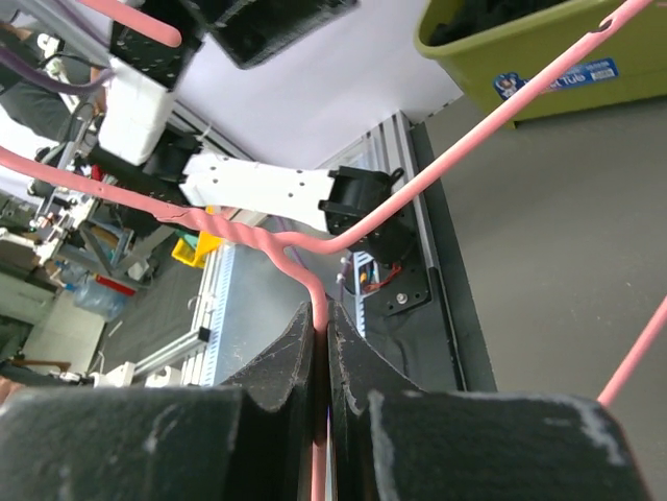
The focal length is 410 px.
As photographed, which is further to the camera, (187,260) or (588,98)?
(187,260)

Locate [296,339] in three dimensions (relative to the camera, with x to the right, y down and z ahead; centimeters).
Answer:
(-0.9, 2.2, 10.4)

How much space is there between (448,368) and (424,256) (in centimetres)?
15.9

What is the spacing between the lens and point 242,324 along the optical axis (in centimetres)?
77.9

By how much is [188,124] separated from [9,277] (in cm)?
520.4

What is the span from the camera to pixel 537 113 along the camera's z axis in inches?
19.33

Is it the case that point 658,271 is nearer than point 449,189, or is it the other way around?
point 658,271

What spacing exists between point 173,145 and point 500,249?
42.4 centimetres

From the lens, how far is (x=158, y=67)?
0.33 m

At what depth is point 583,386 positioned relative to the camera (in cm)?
35.5

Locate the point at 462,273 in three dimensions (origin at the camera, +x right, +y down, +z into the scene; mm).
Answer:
(159, 25, 503)

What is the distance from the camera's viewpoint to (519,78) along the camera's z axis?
0.45 metres

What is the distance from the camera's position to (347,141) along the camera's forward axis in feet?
2.65

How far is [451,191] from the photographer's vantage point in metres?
0.57

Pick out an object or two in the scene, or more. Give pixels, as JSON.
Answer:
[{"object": "twisted wire", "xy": [260, 237]}]

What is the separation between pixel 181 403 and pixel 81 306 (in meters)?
4.25

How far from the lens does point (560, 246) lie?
1.400 feet

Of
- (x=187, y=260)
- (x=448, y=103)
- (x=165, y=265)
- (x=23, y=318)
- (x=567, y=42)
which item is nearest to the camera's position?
(x=567, y=42)
